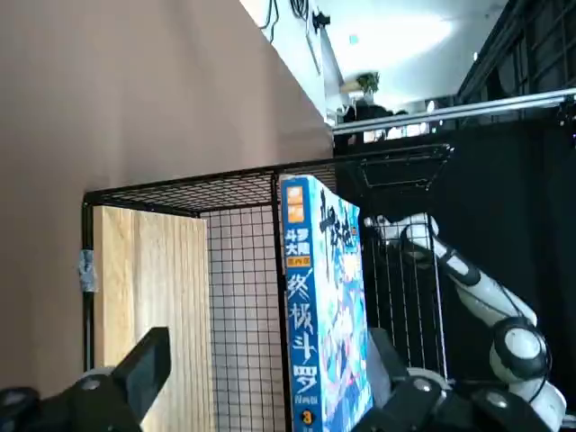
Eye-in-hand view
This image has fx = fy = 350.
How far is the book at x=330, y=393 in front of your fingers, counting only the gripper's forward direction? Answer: 45mm
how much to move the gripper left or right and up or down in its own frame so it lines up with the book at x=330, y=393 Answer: right: 32mm and down: 59mm
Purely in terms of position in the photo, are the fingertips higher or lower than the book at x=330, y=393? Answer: higher
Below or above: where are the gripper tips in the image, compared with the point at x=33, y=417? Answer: above
